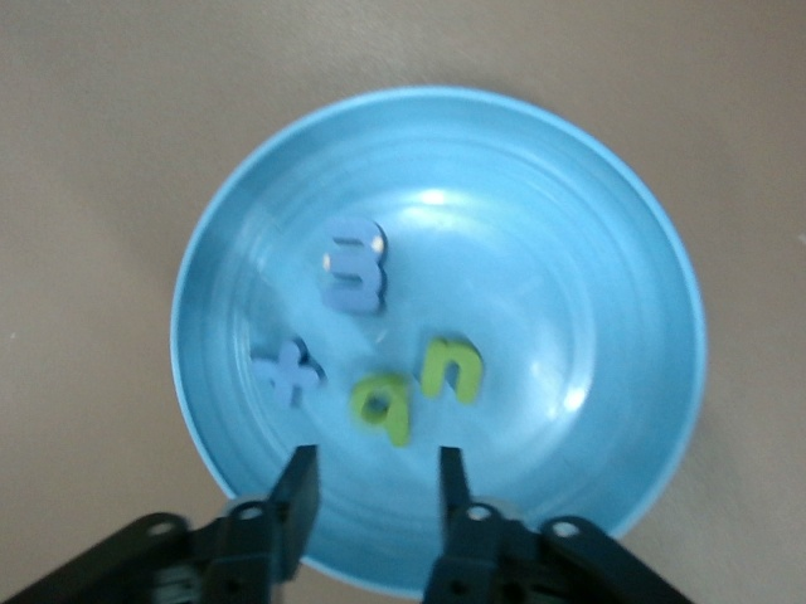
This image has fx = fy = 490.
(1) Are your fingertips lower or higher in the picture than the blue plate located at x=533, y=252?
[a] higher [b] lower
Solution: [b] lower
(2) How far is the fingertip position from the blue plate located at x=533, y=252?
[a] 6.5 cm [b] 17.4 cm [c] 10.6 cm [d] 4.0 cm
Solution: [c] 10.6 cm
